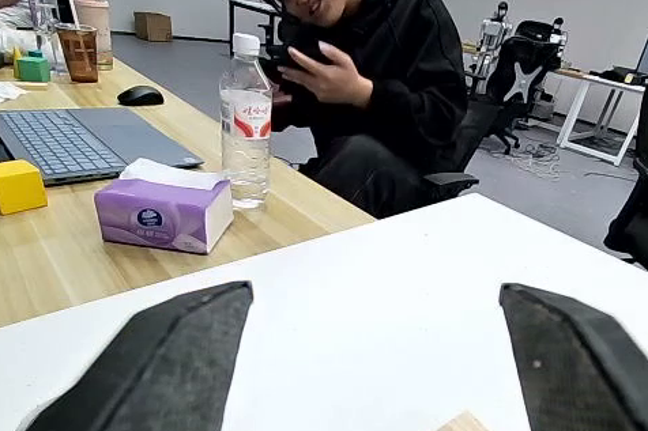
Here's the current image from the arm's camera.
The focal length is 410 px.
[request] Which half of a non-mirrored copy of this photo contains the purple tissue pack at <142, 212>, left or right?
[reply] left
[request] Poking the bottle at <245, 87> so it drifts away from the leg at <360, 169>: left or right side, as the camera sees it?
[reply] right
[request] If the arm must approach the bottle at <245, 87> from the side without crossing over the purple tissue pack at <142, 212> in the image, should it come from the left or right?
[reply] right
